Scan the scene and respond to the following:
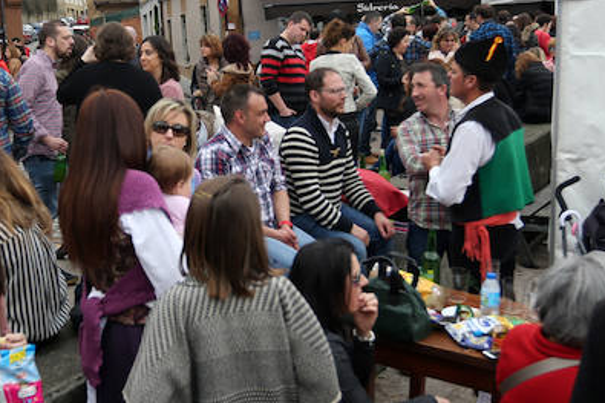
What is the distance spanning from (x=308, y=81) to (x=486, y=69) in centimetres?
106

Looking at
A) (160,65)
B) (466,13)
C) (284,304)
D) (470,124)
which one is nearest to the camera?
(284,304)

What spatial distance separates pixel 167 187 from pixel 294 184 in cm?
167

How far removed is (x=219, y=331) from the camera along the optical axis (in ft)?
7.24

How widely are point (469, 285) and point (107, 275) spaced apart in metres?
2.47

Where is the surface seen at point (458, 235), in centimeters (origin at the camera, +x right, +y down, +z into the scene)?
(94, 20, 460)

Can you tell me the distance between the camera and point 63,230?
8.94ft

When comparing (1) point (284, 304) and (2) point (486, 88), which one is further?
(2) point (486, 88)

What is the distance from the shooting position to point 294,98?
6.89 metres

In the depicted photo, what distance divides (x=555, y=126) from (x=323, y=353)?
314cm

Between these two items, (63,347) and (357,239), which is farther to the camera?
(357,239)

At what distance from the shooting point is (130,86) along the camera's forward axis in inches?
197

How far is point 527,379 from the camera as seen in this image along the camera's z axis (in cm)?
236

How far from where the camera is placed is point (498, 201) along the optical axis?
436 centimetres

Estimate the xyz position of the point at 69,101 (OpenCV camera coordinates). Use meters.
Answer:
(-1.74, -0.74, 5.16)

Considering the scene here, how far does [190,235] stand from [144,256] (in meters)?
0.42

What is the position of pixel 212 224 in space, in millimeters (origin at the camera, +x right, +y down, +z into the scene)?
(-279, 69, 2162)

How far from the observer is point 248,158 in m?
4.16

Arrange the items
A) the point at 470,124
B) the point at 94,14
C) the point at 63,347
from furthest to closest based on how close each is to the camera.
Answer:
1. the point at 94,14
2. the point at 470,124
3. the point at 63,347

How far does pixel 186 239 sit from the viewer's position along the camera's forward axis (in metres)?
2.25

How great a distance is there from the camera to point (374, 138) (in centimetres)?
1180

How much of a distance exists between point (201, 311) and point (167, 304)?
110mm

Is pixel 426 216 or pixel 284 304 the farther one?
pixel 426 216
